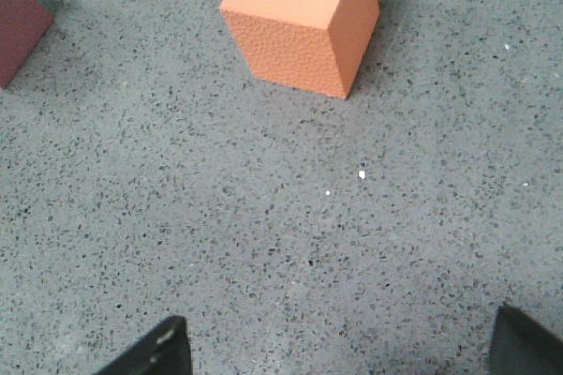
**The orange cube located at [300, 18] right of the gripper? (yes/no)**
no

**Tell me the up/down offset of the orange cube located at [300, 18] relative to the end effector's line of sight in the wrist image. (in cm) Leave out the unit. Count up as positive.**
+6.6

**40 cm forward along the gripper axis — would that still leave it short of the orange cube located at [300, 18]? (yes/no)**
no

